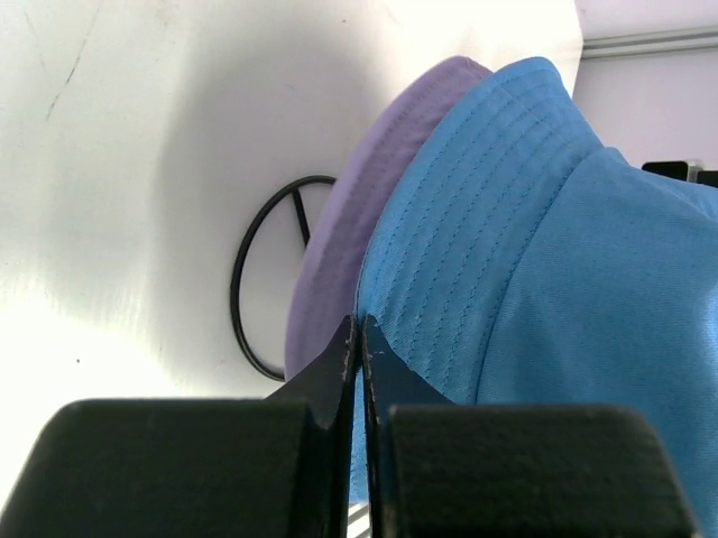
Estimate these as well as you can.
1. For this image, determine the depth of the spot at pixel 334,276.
15.8 cm
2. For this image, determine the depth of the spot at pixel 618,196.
15.3 cm
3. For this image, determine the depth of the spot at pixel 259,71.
23.7 cm
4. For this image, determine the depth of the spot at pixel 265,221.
26.1 cm
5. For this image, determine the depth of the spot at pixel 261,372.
28.0 cm
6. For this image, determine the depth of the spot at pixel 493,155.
15.7 cm
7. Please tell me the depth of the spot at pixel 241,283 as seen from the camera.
25.5 cm
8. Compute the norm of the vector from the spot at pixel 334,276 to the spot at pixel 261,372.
14.7 cm
